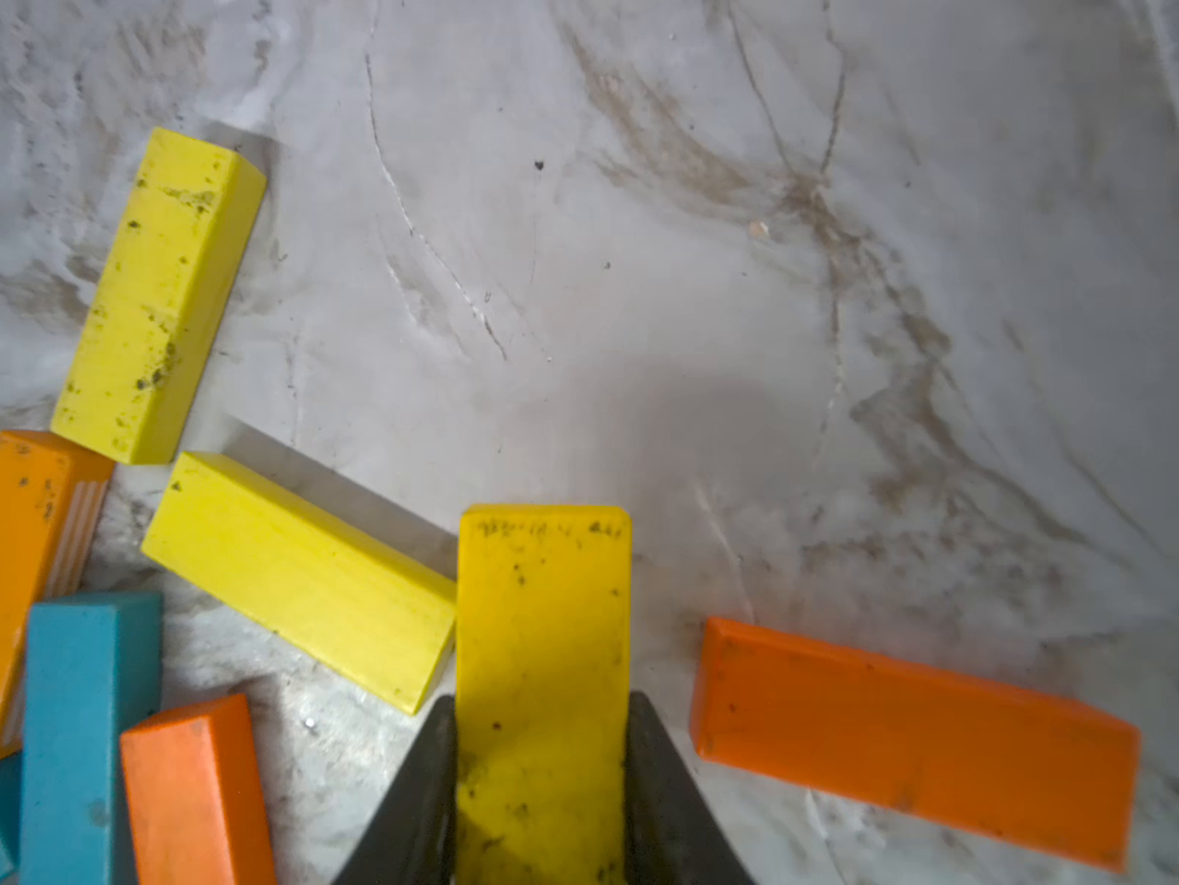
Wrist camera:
- How far is the orange block near column 1012, row 763 from where the picture was taken? In cm, please.
- 10.8 centimetres.
- The length of the yellow-green block near column 250, row 542 is what? In cm, please.
- 8.8 centimetres.
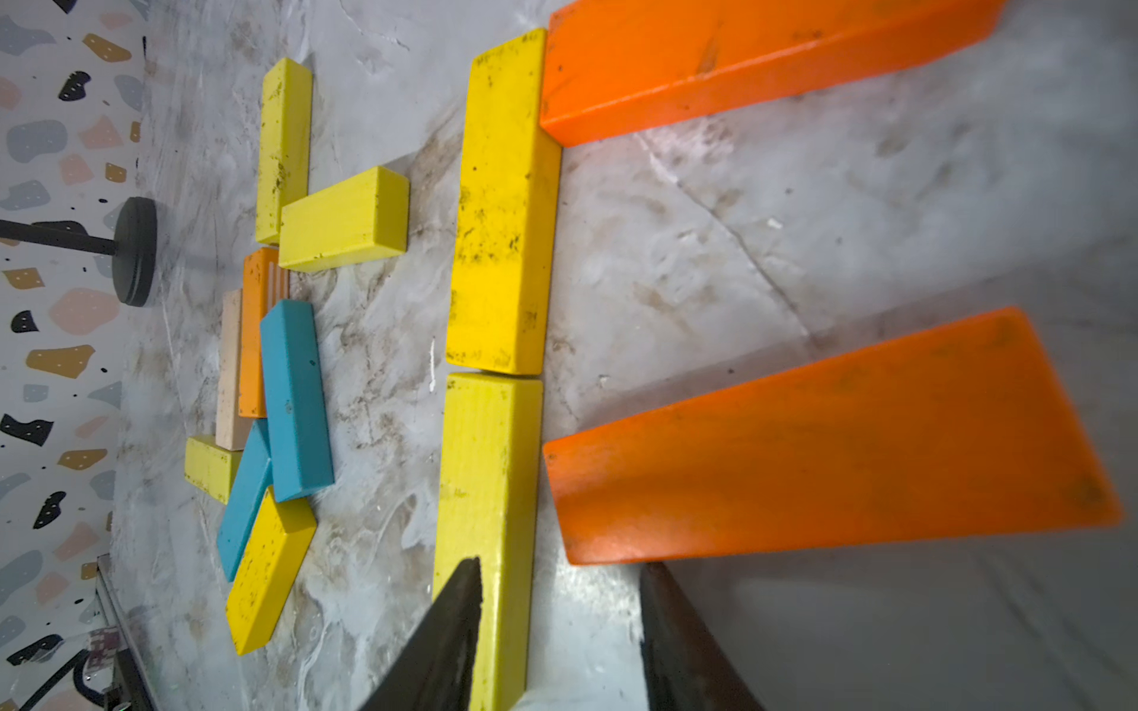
- How far is the deep-orange block near column 914, row 438 from where the picture was taken? In cm, please.
- 6.1 centimetres.
- The length of the teal block near column 290, row 359 is what? In cm, please.
- 9.0 centimetres.
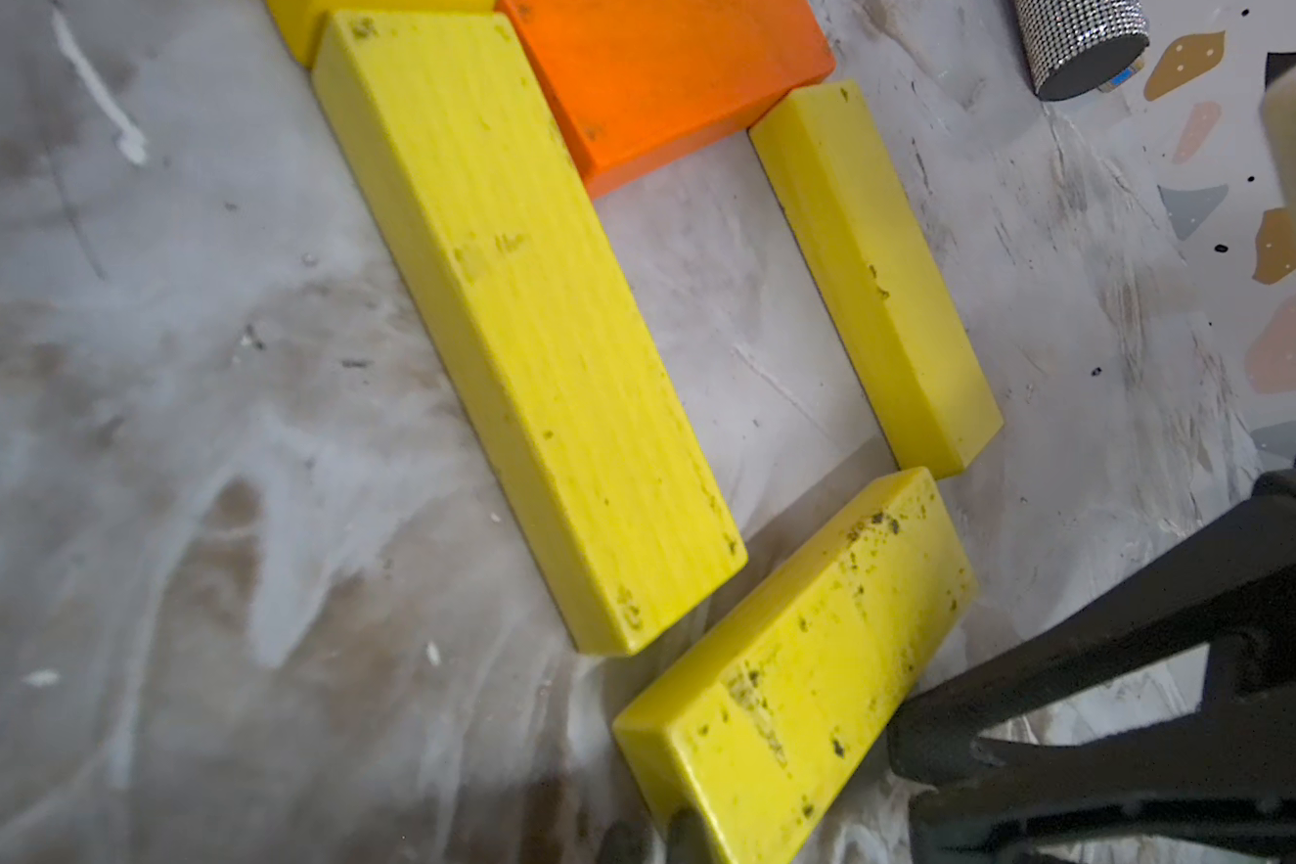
- How far is the yellow block near column 820, row 140 from where the picture was taken? In cm, please.
- 14.5 centimetres.
- The length of the yellow block near column 820, row 140 is what? In cm, please.
- 8.7 centimetres.
